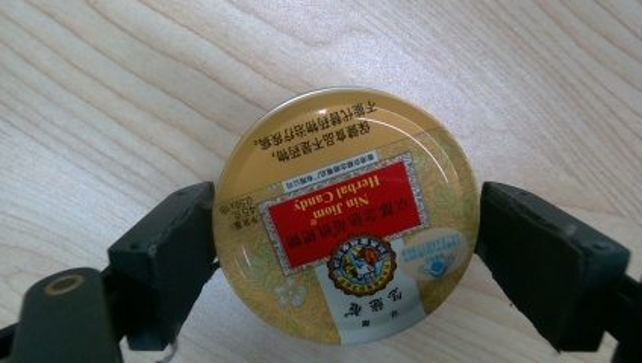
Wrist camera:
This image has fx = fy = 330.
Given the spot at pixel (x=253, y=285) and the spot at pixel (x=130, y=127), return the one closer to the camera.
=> The spot at pixel (x=253, y=285).
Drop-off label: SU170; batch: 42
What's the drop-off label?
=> SU170
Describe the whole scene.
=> A round, gold-coloured tin of Nin Jiom Herbal Candy sits between two black gripper fingers. Its printed lid appears upside down, with a red panel and Chinese text. The surface beneath is pale with a wood-grain pattern.
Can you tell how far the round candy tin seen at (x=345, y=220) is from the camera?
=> Approx. 7.4 cm.
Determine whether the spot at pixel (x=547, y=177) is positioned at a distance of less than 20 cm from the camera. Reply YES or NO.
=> YES.
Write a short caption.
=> Gripper around a herbal candy tin
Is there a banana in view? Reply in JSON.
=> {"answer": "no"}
